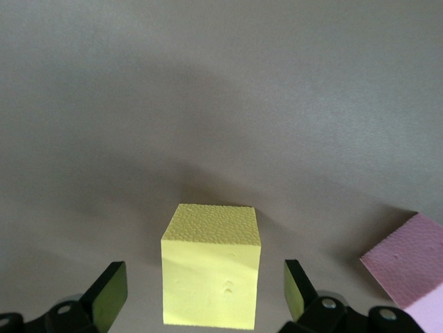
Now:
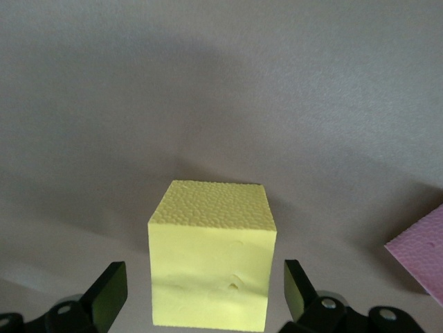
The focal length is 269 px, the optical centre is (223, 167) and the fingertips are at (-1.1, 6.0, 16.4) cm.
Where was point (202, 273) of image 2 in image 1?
[203, 280]
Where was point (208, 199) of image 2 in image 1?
[208, 220]
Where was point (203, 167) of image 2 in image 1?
[203, 189]
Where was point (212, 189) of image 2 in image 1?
[212, 211]
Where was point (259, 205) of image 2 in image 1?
[249, 224]
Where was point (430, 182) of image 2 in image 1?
[394, 204]
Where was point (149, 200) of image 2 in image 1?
[160, 220]
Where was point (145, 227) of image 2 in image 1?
[157, 243]
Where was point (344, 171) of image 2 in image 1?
[321, 195]
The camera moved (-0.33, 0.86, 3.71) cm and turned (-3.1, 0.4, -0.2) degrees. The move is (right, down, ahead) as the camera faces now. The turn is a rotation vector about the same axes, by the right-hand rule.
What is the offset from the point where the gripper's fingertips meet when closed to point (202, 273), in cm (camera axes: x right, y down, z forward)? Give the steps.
In image 1: (203, 280)
Lens distortion: small
Corrected for the turn = (203, 280) rotated by (3.1, -0.4, 0.2) degrees = (201, 263)
Shift in y = 263 - 273 = -10 px
Pixels from centre = 263 - 167 = 96 px
Depth = (focal length * move down - pixels from centre * move ahead) / shift = (269 * 0.86 - 96 * 3.71) / (-10) = (231.34 - 356.16) / (-10) = -124.82 / (-10) = 12.5 cm
Right of the camera = (x - centre x) * depth / focal length = (202 - 223) * 12.5 / 269 = -1.0 cm
Down from the camera = (y - centre y) * depth / focal length = (273 - 167) * 12.5 / 269 = 4.9 cm
Offset = (right, down, depth) - fingertips = (-1.0, 4.9, 12.5) - (-1.1, 6.0, 16.4) = (0.1, -1.1, -3.9) cm
Between the fingers? maybe
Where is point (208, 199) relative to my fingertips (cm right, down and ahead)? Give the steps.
In image 1: (208, 220)
Lens distortion: small
Corrected for the turn = (208, 220) rotated by (3.1, -0.4, 0.2) degrees = (206, 205)
Shift in y = 205 - 199 = 6 px, too small to triangulate
Depth ~ 15.5 cm
Right of the camera = (x - centre x) * depth / focal length = (208 - 223) * 15.5 / 269 = -0.9 cm
Down from the camera = (y - centre y) * depth / focal length = (199 - 167) * 15.5 / 269 = 1.8 cm
Offset = (right, down, depth) - fingertips = (-0.9, 1.8, 15.5) - (-1.1, 6.0, 16.4) = (0.2, -4.2, -0.9) cm
Between the fingers? no
